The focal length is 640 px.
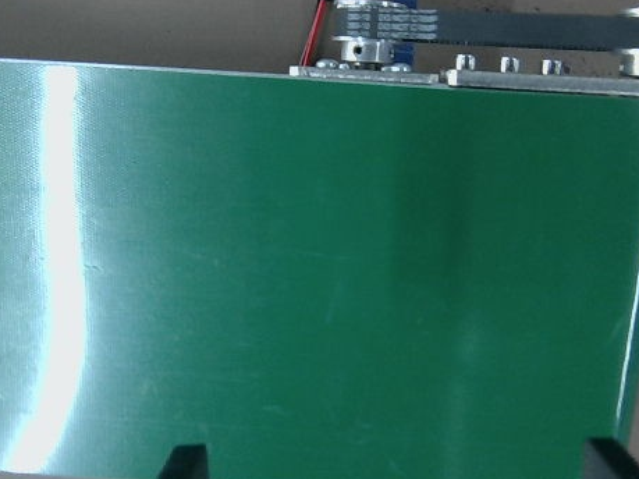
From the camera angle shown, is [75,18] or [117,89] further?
[75,18]

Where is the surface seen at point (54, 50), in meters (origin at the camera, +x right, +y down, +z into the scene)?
(-0.114, -0.081, 0.279)

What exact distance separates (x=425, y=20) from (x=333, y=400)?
13.8cm

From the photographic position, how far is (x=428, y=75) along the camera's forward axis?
0.679 ft

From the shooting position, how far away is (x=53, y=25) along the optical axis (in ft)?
0.907

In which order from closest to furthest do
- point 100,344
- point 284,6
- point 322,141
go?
point 322,141 < point 100,344 < point 284,6

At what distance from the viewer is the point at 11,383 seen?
0.240 m

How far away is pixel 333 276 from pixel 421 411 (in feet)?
0.194

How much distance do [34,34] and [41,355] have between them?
0.138m

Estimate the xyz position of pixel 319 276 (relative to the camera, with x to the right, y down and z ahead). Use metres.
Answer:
(0.000, 0.013, 0.224)

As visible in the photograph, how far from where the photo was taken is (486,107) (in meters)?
0.206

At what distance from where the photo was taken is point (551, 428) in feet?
0.757

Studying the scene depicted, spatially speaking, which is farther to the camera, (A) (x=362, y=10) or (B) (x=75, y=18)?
(B) (x=75, y=18)

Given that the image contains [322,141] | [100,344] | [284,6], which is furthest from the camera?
[284,6]

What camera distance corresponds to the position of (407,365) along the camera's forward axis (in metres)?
0.229

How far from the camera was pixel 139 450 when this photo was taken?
242mm

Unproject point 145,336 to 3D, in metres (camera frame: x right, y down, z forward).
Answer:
(-0.062, 0.034, 0.233)

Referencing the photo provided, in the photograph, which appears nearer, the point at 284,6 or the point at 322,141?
the point at 322,141

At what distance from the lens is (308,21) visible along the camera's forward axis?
10.61 inches

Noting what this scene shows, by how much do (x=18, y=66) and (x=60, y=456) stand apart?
0.460 ft

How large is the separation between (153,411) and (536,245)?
149mm

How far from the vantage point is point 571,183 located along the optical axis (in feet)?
0.692

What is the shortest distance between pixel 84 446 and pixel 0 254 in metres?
0.076
